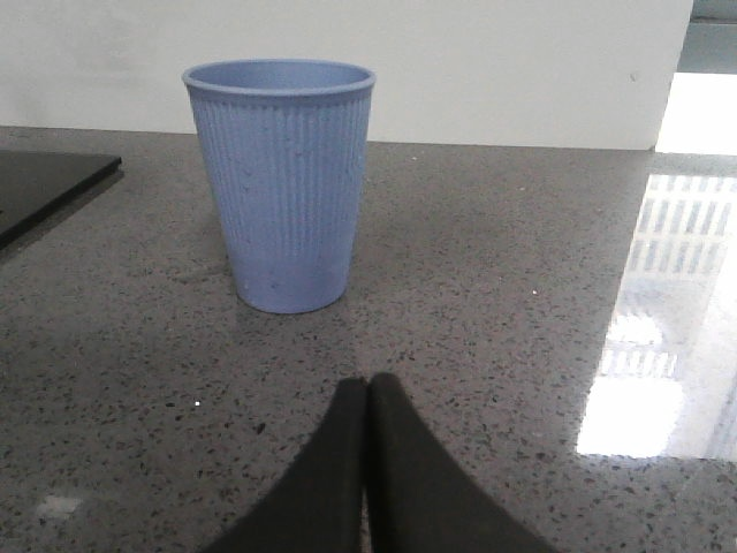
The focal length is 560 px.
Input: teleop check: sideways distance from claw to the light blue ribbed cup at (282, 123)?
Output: Should be 3.3 centimetres to the left.
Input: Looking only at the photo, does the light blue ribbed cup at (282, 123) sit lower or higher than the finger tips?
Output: In the photo, the light blue ribbed cup at (282, 123) appears higher than the finger tips.
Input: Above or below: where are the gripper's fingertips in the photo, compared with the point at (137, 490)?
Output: The gripper's fingertips appear above the point at (137, 490) in the photo.
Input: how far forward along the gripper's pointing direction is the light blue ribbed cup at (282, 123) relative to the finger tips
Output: About 12.4 centimetres, forward only.
